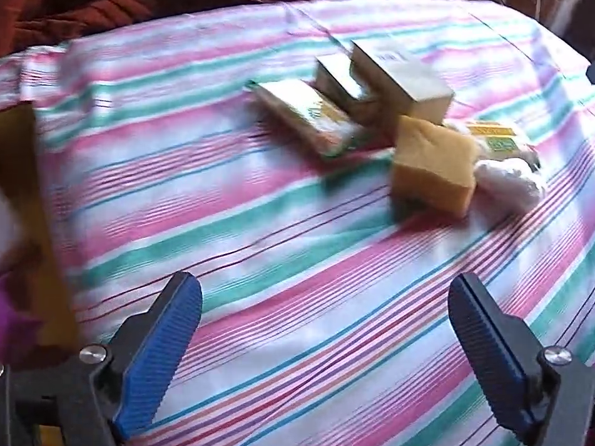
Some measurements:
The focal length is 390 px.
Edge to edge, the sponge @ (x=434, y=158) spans 6.4 centimetres.
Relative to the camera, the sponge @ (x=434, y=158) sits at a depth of 27.9 centimetres.
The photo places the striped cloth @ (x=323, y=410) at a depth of 17.6 centimetres.
